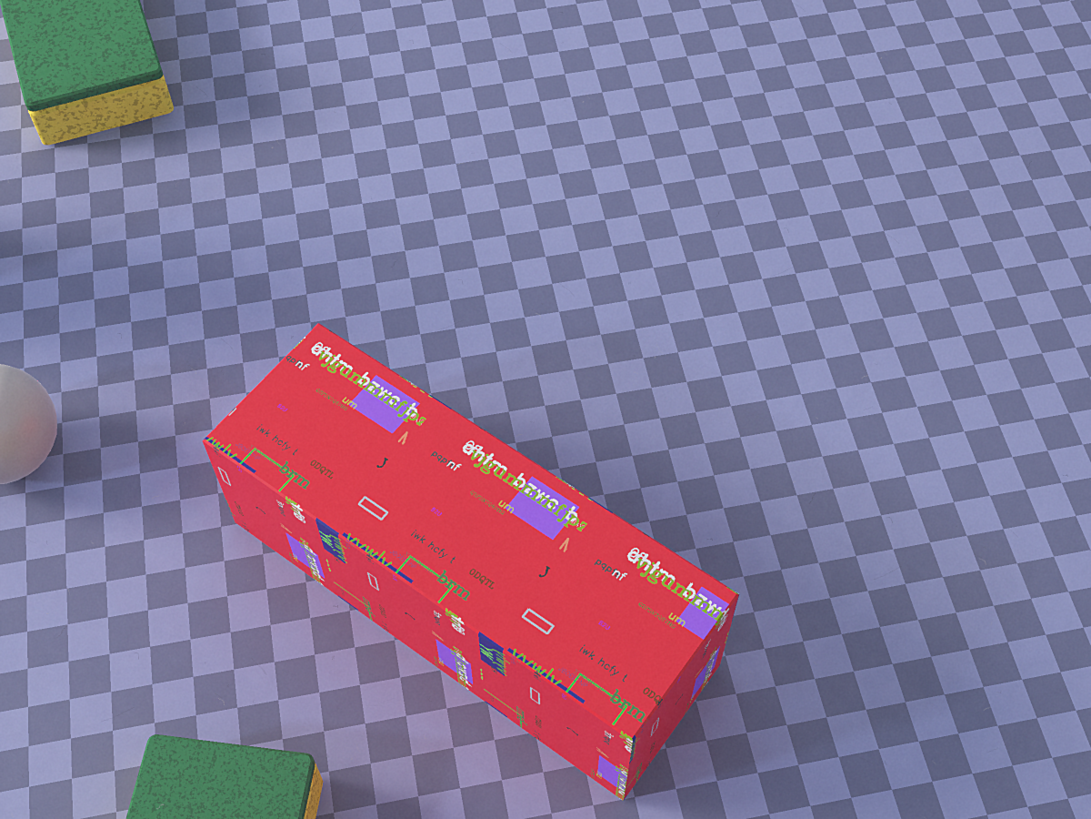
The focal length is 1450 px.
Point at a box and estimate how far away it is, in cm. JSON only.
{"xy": [474, 556], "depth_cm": 50.6}
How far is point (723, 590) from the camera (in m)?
0.50
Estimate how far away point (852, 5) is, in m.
0.74
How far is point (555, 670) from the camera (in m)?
0.48
